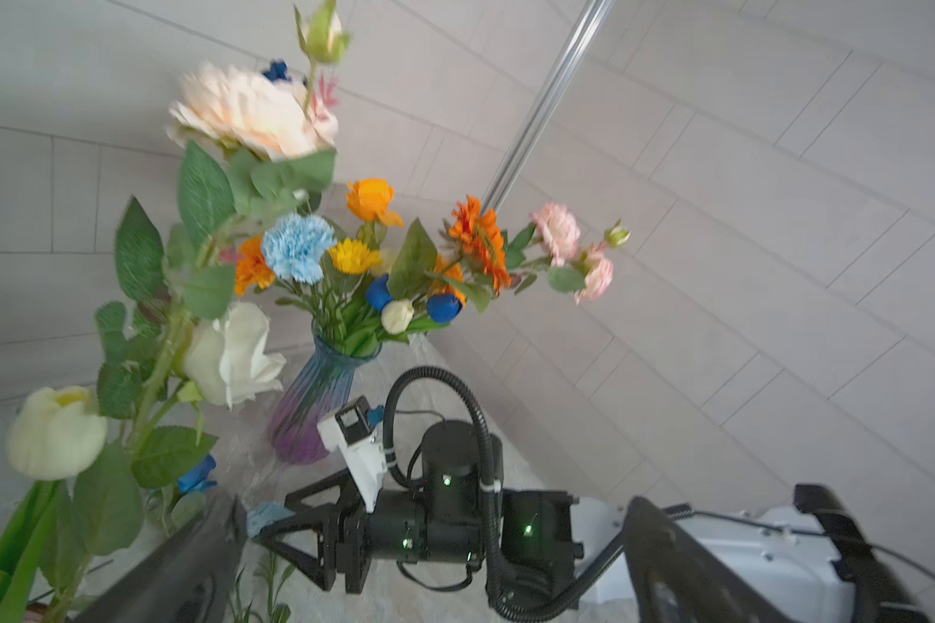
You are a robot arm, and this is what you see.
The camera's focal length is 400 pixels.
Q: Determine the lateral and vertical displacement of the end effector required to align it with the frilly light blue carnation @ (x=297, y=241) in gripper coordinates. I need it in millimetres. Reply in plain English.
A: In the gripper's own frame, pointing the fingers straight at the frilly light blue carnation @ (x=297, y=241) calls for a shift of 132 mm to the left and 51 mm down.
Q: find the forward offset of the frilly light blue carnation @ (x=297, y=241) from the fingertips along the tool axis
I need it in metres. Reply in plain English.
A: To be level with the frilly light blue carnation @ (x=297, y=241), the gripper must still advance 0.288 m.
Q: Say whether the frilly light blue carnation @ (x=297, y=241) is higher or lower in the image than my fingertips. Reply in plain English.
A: The frilly light blue carnation @ (x=297, y=241) is higher in the image.
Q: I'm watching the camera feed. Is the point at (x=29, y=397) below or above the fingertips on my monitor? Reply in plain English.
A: The point at (x=29, y=397) appears above the fingertips in the picture.
